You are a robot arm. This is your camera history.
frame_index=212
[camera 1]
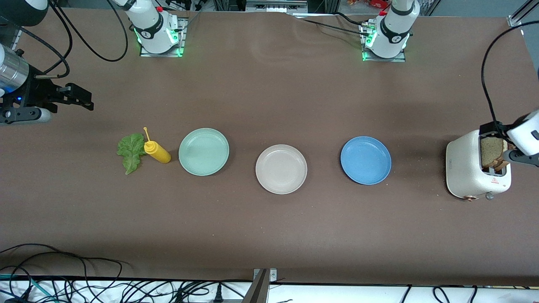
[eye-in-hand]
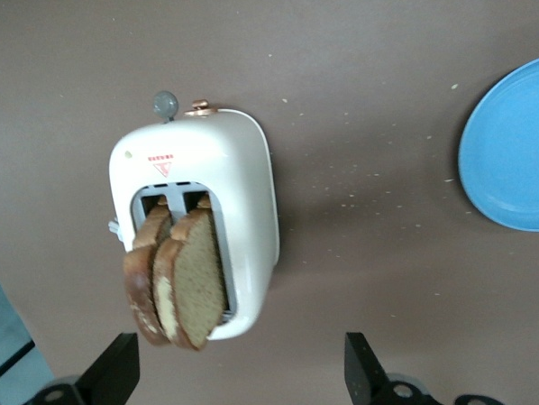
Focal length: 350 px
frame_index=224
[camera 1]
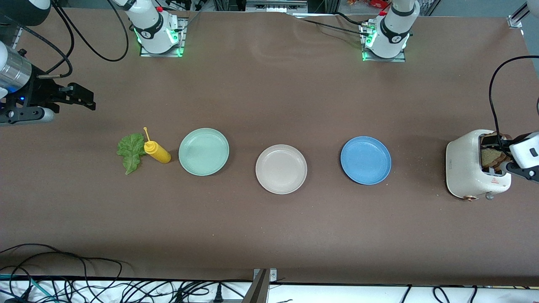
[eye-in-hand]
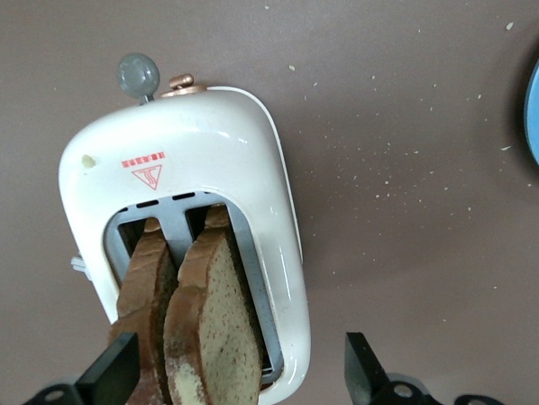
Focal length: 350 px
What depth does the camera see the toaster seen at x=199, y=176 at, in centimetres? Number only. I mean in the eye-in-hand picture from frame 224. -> 19.1
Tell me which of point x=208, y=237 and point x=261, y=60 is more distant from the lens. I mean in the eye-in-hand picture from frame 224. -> point x=261, y=60
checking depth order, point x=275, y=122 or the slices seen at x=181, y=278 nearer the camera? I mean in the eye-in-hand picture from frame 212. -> slices seen at x=181, y=278
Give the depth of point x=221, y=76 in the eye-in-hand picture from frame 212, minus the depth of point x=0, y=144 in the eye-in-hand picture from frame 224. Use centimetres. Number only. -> 8.8
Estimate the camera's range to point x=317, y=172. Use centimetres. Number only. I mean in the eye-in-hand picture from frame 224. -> 35.7
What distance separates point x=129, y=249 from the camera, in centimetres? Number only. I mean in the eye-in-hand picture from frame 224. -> 21.2
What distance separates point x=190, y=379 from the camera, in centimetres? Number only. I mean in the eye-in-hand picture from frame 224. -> 14.8
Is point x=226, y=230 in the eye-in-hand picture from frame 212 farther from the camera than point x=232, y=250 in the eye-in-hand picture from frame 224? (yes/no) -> yes
